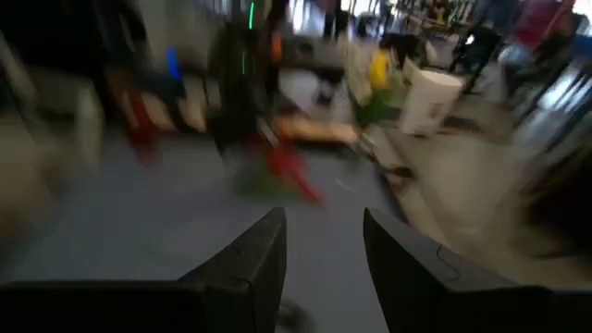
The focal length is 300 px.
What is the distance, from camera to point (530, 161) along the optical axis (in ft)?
11.191

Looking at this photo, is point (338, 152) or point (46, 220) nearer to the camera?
point (46, 220)

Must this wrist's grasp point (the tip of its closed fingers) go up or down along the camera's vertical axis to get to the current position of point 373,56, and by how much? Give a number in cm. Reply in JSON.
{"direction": "up", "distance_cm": 22.2}

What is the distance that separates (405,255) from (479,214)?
8.985 feet

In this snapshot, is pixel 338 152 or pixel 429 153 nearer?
pixel 338 152

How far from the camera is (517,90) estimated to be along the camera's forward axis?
4.326m

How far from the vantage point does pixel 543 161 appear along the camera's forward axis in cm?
346.5

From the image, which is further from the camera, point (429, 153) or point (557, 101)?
point (557, 101)

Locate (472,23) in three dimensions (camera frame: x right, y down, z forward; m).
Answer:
(2.551, -2.121, 4.365)

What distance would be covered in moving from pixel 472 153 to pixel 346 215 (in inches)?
123.75

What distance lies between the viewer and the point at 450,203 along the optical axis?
240.7cm

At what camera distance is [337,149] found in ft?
2.899

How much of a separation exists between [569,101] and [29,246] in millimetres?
5248

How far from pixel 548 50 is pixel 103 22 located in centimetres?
510.8

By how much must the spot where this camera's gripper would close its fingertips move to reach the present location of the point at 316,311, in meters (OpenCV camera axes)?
(0.018, 0.209, 0.364)

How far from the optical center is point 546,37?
3905 mm

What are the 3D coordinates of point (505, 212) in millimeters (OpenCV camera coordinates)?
(1728, 372, 2482)

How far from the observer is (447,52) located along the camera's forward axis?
4.586 metres

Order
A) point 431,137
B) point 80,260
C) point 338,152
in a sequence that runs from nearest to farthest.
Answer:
point 80,260 → point 338,152 → point 431,137

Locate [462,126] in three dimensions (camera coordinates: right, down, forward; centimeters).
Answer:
(210.0, -53.4, 383.3)

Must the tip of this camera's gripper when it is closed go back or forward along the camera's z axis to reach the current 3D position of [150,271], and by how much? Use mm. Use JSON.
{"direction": "forward", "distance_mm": 355}

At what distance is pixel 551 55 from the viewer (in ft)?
12.800

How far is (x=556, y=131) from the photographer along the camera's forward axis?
3.852 metres

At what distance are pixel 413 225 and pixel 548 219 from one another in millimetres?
2310

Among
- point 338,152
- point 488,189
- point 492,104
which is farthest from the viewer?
point 492,104

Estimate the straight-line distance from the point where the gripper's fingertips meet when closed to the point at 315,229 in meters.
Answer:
0.515

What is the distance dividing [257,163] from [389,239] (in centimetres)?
67.9
